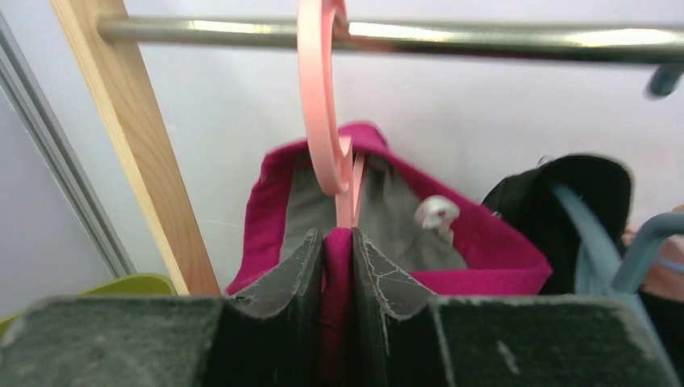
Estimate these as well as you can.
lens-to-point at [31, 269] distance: 561 mm.
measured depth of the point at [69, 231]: 607 mm.
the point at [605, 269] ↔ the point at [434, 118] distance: 245 mm.
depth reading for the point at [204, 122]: 451 mm.
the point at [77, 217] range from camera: 615 mm.
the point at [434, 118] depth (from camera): 358 mm.
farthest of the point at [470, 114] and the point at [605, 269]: The point at [470, 114].
